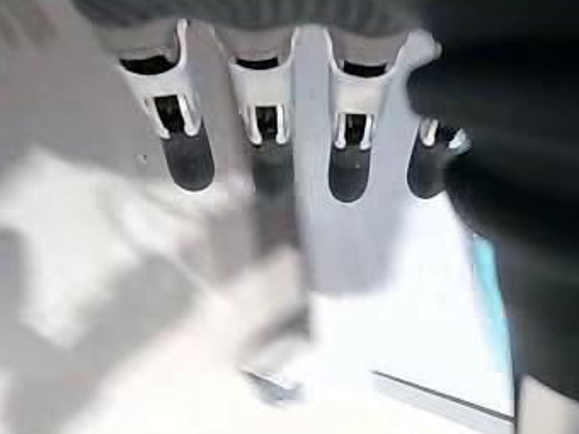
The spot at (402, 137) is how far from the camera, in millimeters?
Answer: 444 millimeters.
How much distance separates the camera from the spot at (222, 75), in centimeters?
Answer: I'd estimate 69.8 centimeters.
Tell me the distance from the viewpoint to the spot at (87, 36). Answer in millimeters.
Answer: I'd say 629 millimeters.
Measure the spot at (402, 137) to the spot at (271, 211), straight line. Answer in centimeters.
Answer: Straight line: 31.6 centimeters.
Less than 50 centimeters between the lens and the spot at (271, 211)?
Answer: no
